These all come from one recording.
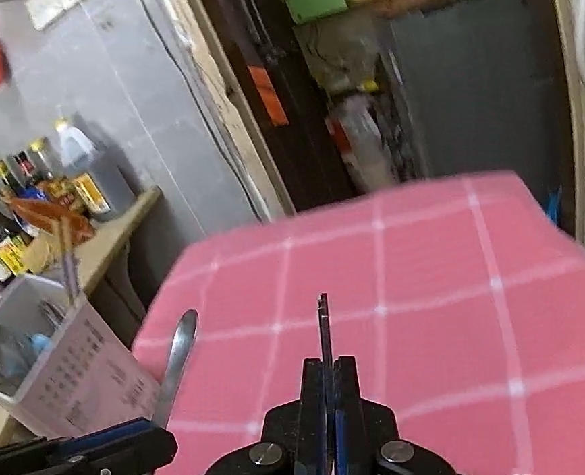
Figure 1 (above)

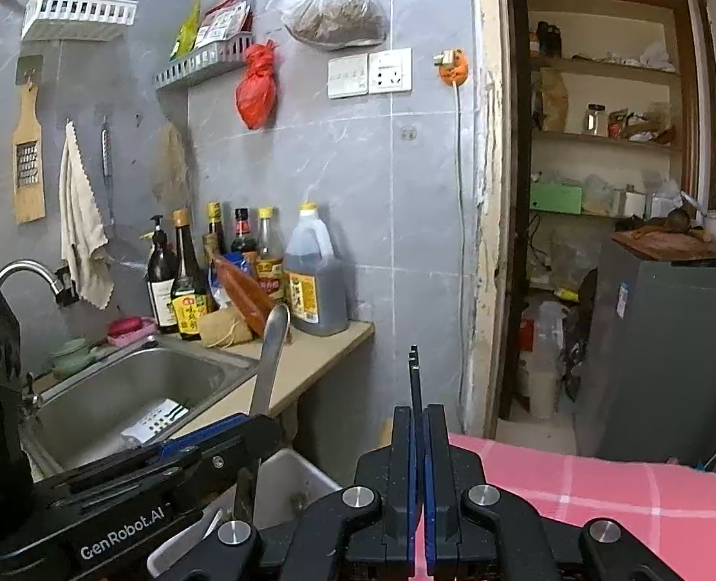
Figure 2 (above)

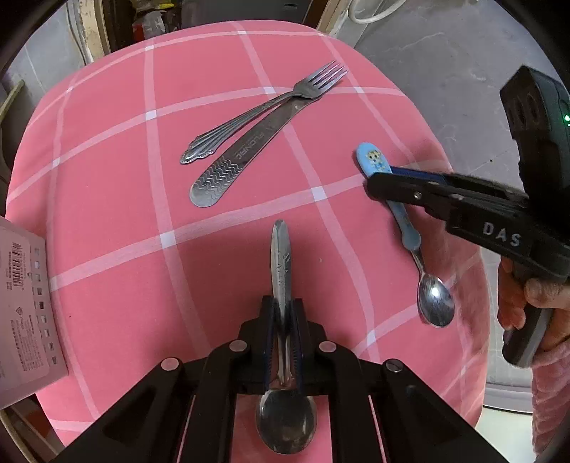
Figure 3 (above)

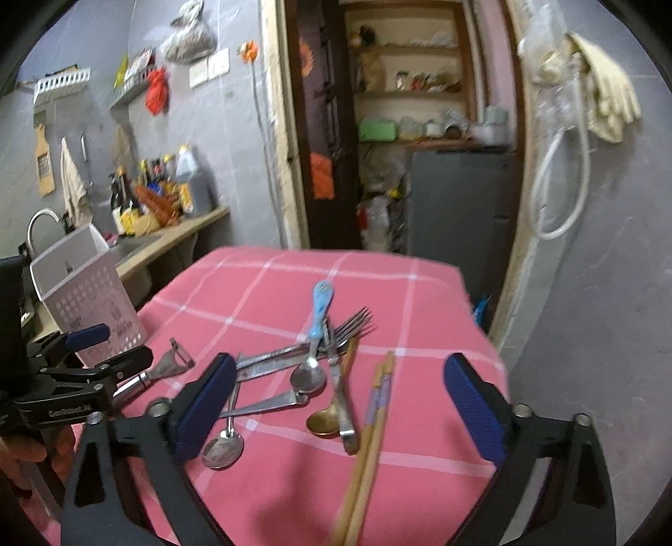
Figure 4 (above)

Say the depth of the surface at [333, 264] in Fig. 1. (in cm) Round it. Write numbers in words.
forty-one centimetres
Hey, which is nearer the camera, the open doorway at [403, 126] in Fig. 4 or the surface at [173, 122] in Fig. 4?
the surface at [173, 122] in Fig. 4
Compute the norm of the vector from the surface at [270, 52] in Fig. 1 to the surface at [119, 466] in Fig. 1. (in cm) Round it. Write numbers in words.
one hundred fifty-two centimetres
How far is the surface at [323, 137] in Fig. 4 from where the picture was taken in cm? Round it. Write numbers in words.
one hundred thirty-one centimetres
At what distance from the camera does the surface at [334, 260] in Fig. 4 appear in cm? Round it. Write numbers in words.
thirty-six centimetres
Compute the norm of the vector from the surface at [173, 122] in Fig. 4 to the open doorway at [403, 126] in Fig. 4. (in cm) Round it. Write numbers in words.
one hundred forty-nine centimetres
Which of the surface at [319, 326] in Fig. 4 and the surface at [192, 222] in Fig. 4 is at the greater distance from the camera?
the surface at [192, 222] in Fig. 4
